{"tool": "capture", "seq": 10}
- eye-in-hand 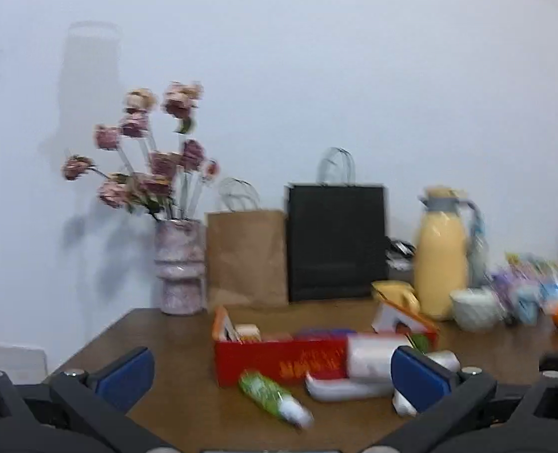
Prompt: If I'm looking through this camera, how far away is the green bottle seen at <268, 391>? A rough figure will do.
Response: About 41 cm

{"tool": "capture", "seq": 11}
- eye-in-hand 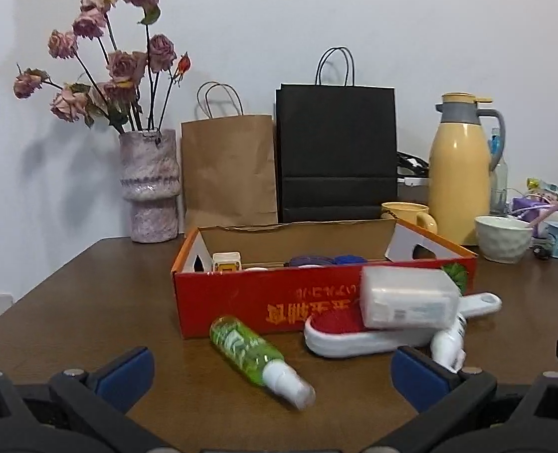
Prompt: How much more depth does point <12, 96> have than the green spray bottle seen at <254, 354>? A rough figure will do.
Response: About 48 cm

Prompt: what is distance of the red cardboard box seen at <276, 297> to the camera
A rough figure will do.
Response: About 36 cm

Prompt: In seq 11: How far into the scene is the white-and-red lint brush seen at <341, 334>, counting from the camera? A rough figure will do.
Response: About 31 cm

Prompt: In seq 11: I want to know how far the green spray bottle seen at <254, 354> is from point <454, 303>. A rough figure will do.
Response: About 18 cm

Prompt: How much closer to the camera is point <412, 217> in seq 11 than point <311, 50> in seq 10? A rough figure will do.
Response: 37 cm

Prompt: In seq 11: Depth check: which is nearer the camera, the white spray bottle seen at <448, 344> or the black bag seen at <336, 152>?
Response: The white spray bottle

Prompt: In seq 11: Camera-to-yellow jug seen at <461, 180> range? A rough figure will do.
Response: About 67 cm

